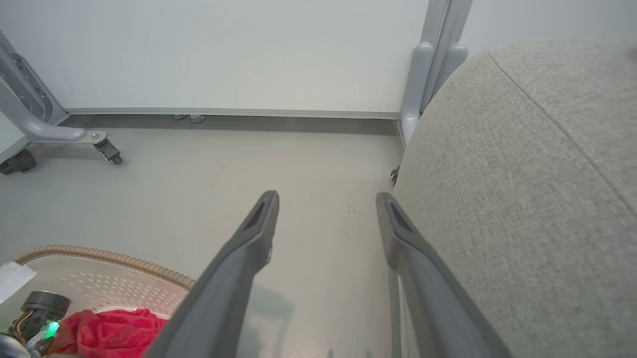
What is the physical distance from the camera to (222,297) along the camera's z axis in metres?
0.06

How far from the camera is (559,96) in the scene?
0.450ft

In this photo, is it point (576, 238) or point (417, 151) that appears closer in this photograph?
point (576, 238)

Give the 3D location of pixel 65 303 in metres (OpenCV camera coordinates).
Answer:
(-0.332, 0.163, 0.302)

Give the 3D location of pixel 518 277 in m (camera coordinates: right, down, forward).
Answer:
(0.092, 0.045, 0.109)

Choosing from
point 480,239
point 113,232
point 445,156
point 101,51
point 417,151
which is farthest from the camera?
point 101,51

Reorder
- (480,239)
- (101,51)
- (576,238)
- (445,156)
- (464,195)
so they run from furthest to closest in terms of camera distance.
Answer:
(101,51), (445,156), (464,195), (480,239), (576,238)

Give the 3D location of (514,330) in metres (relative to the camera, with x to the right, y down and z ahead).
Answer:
(0.086, 0.066, 0.102)

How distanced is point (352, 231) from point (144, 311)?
13.01 inches

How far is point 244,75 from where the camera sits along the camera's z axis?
0.56m

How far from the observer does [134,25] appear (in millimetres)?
492

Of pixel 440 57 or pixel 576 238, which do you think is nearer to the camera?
pixel 576 238

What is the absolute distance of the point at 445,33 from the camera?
1.521ft

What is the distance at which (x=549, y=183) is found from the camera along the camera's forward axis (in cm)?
11.5

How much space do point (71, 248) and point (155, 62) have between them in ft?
1.48

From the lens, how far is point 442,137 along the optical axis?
0.21 m

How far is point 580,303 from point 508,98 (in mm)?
130

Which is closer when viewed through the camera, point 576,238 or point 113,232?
point 576,238

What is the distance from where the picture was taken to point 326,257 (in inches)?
16.53

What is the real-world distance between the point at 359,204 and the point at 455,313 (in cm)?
44.0

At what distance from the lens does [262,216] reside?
0.302 ft

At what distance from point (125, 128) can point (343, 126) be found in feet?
2.13

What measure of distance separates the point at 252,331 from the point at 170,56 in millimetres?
580
